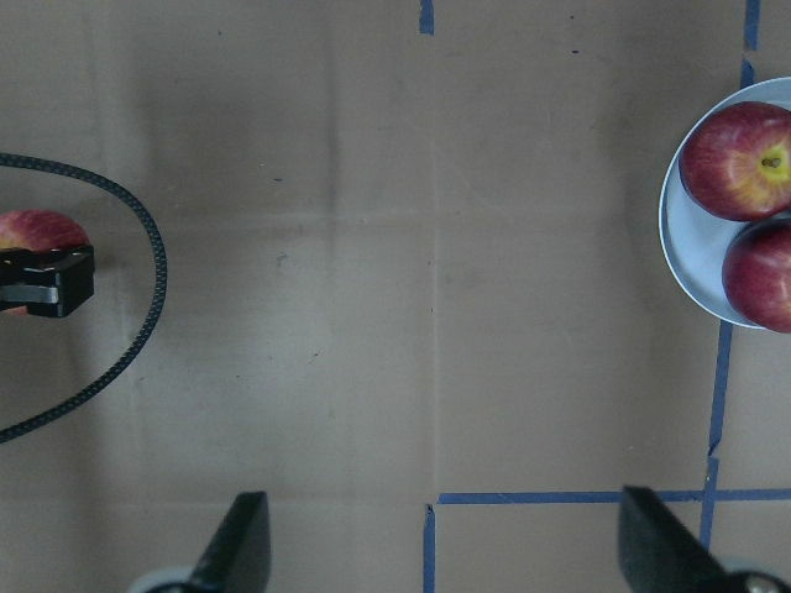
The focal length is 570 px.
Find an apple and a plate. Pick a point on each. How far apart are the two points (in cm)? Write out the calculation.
Apple: pixel (734, 166), depth ≈ 36.6 cm
Plate: pixel (696, 237), depth ≈ 43.7 cm
Offset across the image ≈ 4.0 cm
Depth offset = 43.7 − 36.6 = 7.1 cm
Distance = √(offset across the image² + depth offset²) = √(4.0² + 7.1²) = 8.1 cm
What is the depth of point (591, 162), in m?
0.434
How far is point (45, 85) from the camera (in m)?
0.426
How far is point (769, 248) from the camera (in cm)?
39.4
